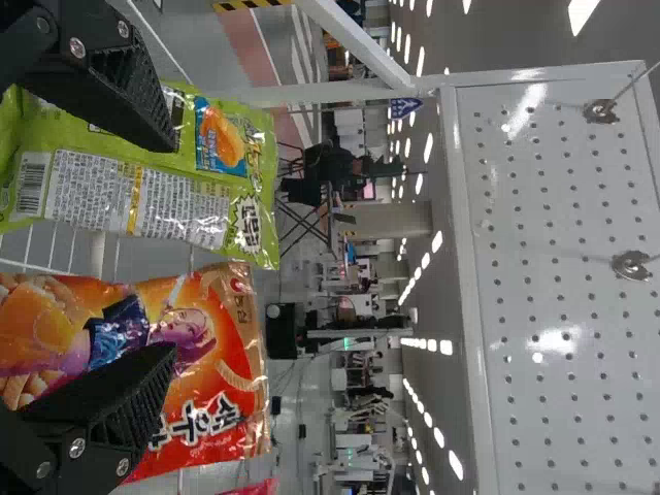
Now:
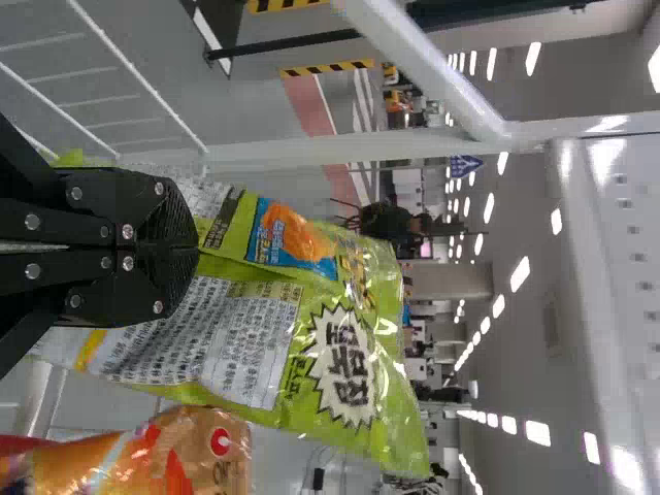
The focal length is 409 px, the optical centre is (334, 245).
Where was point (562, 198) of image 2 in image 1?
[443, 127]
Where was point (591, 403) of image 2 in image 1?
[453, 246]
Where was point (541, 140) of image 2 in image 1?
[433, 88]
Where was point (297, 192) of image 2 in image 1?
hidden
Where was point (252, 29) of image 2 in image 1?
out of view
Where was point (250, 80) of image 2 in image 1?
[183, 15]
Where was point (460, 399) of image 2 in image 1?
[402, 324]
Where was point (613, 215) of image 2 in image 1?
[471, 137]
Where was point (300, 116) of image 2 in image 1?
[238, 54]
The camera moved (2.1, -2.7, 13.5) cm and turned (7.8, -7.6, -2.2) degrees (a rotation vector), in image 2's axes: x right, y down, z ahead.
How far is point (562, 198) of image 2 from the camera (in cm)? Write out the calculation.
Match in image 1: (443, 127)
Lens distortion: small
Corrected for the turn = (443, 127) rotated by (-7.8, 7.6, 2.2) degrees = (503, 187)
Disparity in x = 503 − 562 = -59 px
Pixels from centre = 503 − 334 = 169 px
Depth = (focal length × move right − pixels from centre × move ahead) ÷ disparity = (409 × 2.1 − 169 × 13.5) ÷ (-59) = (858.9 − 2281.5) ÷ (-59) = -1422.6 ÷ (-59) = 24.1 cm
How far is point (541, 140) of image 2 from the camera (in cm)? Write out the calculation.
Match in image 1: (433, 88)
Lens distortion: small
Corrected for the turn = (433, 88) rotated by (-7.8, 7.6, 2.2) degrees = (492, 149)
Disparity in x = 492 − 541 = -49 px
Pixels from centre = 492 − 334 = 158 px
Depth = (focal length × move right − pixels from centre × move ahead) ÷ disparity = (409 × 2.1 − 158 × 13.5) ÷ (-49) = (858.9 − 2133) ÷ (-49) = -1274.1 ÷ (-49) = 26.0 cm
